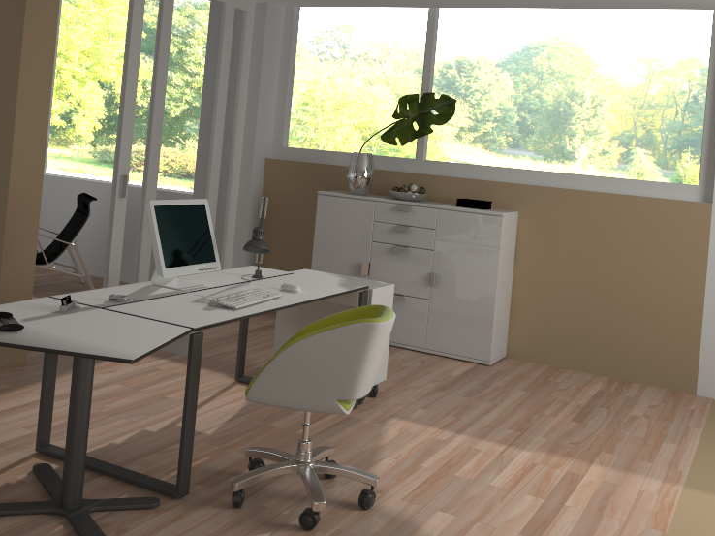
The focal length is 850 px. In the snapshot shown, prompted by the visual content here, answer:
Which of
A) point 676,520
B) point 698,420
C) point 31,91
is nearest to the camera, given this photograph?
point 676,520

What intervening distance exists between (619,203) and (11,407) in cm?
412

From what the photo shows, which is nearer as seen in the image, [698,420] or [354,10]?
[698,420]

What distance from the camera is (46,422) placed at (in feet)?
12.9

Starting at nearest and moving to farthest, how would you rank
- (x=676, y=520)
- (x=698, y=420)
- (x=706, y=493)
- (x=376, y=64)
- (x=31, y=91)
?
(x=676, y=520) < (x=706, y=493) < (x=31, y=91) < (x=698, y=420) < (x=376, y=64)

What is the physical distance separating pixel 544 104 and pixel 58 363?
3840 mm

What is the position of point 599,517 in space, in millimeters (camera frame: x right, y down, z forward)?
(1027, 1043, 3828)

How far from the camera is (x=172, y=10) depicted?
6.11 m

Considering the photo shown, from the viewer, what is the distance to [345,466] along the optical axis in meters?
3.71

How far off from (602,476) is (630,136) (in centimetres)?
275

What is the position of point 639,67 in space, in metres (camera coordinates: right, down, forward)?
(2.04, -1.44, 6.01)

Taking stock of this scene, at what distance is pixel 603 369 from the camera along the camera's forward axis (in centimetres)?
624

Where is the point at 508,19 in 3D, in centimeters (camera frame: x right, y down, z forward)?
(117, -191, 640)

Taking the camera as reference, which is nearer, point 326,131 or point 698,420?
point 698,420

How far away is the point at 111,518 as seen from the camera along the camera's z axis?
3.39m

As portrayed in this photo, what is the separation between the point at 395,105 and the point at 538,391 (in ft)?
8.42

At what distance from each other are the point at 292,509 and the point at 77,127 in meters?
12.1

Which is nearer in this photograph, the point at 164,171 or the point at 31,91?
the point at 31,91

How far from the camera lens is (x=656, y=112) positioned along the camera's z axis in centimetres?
599

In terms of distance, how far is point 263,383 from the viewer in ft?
11.5

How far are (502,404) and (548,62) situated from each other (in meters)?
2.61

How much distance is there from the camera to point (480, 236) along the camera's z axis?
617 centimetres

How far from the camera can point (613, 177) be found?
616cm
